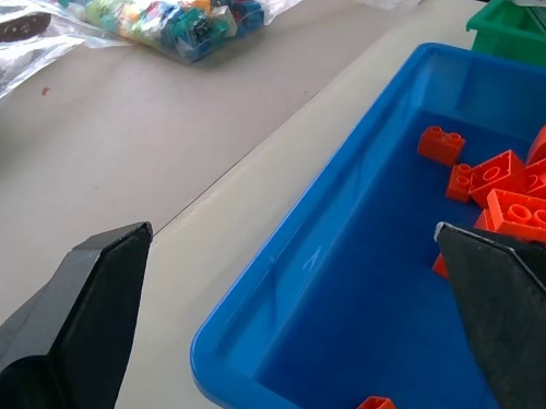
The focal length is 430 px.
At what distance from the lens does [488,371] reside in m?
0.081

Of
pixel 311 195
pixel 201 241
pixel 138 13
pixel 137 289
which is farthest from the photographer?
pixel 138 13

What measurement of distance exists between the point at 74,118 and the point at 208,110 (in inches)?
4.53

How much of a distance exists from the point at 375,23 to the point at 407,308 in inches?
15.92

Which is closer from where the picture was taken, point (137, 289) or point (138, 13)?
point (137, 289)

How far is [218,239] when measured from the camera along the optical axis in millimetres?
274

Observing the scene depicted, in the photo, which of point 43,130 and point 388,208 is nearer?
point 388,208

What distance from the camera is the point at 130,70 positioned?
42.8cm

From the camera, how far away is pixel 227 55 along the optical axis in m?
0.453

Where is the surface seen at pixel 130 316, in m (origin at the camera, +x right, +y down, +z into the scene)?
(-0.029, 0.023, 0.086)

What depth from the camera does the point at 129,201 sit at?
0.969 feet

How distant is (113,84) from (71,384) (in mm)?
393

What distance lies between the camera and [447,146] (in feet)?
1.031

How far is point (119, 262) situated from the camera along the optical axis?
80mm

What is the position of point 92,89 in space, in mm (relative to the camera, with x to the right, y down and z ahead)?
(-170, -108, 400)

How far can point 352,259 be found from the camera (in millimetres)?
256

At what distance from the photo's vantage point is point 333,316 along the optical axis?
0.740 feet

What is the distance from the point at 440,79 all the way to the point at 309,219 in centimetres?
22.6

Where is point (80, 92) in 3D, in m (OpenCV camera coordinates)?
(-0.180, -0.105, 0.396)

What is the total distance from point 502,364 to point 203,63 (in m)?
0.417

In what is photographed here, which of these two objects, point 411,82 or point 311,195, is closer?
point 311,195

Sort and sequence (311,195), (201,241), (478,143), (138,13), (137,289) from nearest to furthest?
(137,289) < (311,195) < (201,241) < (478,143) < (138,13)

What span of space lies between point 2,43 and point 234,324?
14.60 inches
